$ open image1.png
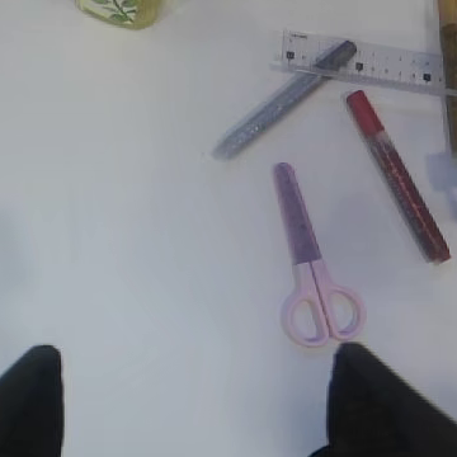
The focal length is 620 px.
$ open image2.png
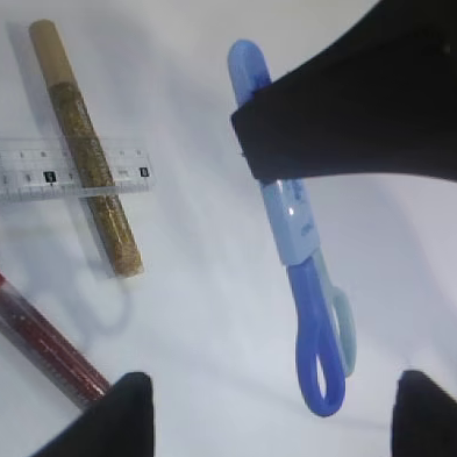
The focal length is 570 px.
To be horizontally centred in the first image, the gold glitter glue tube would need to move left.
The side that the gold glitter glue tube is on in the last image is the left.
